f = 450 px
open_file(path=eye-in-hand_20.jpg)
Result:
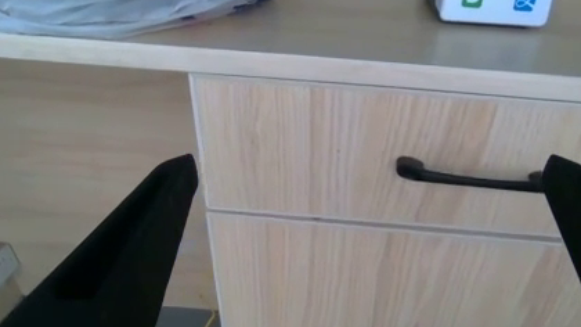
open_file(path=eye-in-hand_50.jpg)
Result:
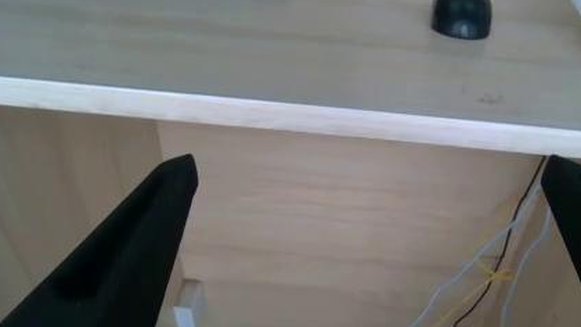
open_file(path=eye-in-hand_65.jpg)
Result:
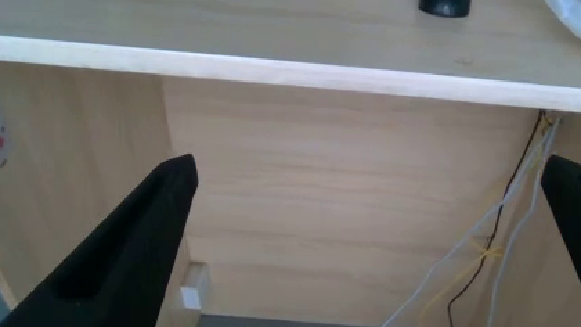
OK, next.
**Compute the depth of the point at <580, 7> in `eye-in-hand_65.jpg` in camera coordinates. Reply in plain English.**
The camera sees the point at <580, 7> in `eye-in-hand_65.jpg` at a depth of 35.5 cm.

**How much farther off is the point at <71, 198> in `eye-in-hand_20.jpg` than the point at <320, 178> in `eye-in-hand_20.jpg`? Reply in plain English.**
Along the optical axis, the point at <71, 198> in `eye-in-hand_20.jpg` is offset behind the point at <320, 178> in `eye-in-hand_20.jpg` by 67.9 cm.

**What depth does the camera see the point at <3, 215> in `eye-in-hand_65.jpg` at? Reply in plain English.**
The image puts the point at <3, 215> in `eye-in-hand_65.jpg` at a depth of 48.7 cm.

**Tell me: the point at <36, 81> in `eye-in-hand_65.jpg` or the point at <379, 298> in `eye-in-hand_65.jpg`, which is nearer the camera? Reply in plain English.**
Of the point at <36, 81> in `eye-in-hand_65.jpg` and the point at <379, 298> in `eye-in-hand_65.jpg`, nearest the camera position is the point at <36, 81> in `eye-in-hand_65.jpg`.

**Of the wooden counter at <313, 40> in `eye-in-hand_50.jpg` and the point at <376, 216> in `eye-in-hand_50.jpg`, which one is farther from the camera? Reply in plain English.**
Of the point at <376, 216> in `eye-in-hand_50.jpg` and the wooden counter at <313, 40> in `eye-in-hand_50.jpg`, the camera is farther from the point at <376, 216> in `eye-in-hand_50.jpg`.

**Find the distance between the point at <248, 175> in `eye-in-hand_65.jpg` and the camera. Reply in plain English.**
Measured from the camera, the point at <248, 175> in `eye-in-hand_65.jpg` is 91.4 cm away.

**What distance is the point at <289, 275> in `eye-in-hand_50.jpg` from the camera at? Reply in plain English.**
From where the picture was taken, the point at <289, 275> in `eye-in-hand_50.jpg` is about 99.0 cm away.

